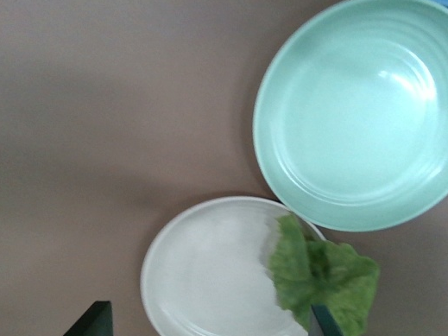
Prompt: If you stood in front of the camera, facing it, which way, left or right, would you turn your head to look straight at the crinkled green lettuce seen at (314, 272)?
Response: Left

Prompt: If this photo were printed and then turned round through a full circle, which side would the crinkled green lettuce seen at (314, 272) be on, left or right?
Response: Right

